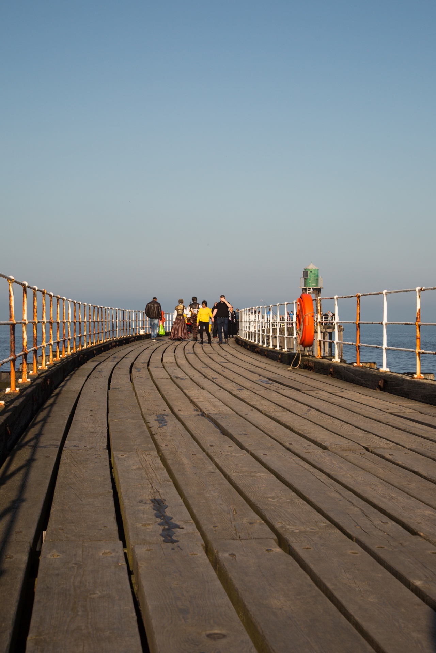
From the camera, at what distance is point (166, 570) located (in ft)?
7.61

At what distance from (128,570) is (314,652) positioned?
90 cm

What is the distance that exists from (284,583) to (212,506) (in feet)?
3.10

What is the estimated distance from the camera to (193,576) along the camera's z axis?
2275mm

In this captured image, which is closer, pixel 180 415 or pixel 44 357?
pixel 180 415

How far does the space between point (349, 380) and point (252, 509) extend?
6.07 metres

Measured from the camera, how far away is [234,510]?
10.1 feet

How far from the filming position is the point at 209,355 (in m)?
15.0

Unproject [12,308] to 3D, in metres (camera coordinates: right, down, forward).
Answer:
(-1.99, -0.17, 5.88)

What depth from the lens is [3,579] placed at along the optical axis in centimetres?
223

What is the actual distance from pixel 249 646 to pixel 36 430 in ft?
12.0

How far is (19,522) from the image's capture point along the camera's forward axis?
287 centimetres

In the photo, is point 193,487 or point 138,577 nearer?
point 138,577

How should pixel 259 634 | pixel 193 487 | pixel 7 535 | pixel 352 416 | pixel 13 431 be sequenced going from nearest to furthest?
pixel 259 634 < pixel 7 535 < pixel 193 487 < pixel 13 431 < pixel 352 416

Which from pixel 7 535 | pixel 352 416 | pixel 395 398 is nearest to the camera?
pixel 7 535

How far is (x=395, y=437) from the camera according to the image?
4.89 metres

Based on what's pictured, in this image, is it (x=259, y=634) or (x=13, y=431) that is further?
(x=13, y=431)

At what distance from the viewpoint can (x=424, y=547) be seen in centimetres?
260

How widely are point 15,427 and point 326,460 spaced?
237 cm

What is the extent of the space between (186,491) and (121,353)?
38.5ft

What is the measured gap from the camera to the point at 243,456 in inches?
168

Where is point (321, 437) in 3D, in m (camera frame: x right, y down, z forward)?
(0.83, 0.89, 4.91)

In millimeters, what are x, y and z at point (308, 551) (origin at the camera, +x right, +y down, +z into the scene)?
(372, 928, 2516)
